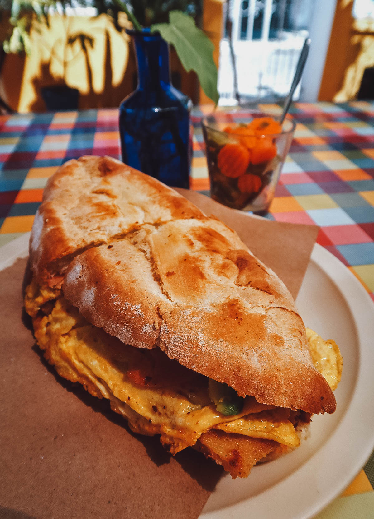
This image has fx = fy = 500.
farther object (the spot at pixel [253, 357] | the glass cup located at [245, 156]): the glass cup located at [245, 156]
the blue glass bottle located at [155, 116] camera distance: 0.39 meters
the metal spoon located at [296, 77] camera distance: 0.42 meters
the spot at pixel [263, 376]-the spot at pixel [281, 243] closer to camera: the spot at pixel [263, 376]
